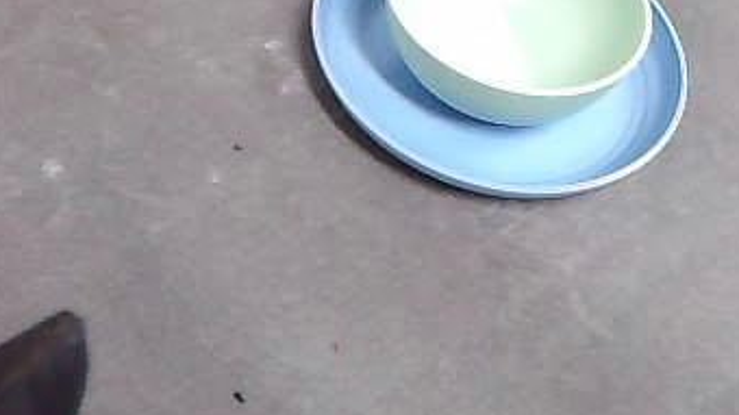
Counting only the direction the gripper points, the blue plate at [355, 51] is ahead of the jaw tips by 0.38 metres.
The lateral correction needed for the blue plate at [355, 51] is to the left.
